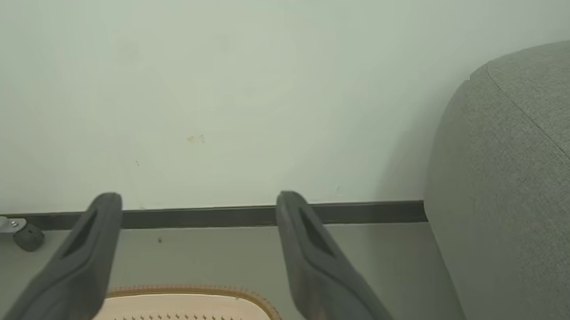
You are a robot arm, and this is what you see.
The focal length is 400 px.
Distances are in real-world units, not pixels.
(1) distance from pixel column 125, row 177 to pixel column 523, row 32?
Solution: 648 mm
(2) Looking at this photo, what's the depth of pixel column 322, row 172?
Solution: 679 mm
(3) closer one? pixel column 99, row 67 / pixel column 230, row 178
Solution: pixel column 99, row 67
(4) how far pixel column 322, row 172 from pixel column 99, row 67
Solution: 404 mm
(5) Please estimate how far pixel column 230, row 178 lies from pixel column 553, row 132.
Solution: 467 mm
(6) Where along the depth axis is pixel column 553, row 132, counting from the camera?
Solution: 357 mm
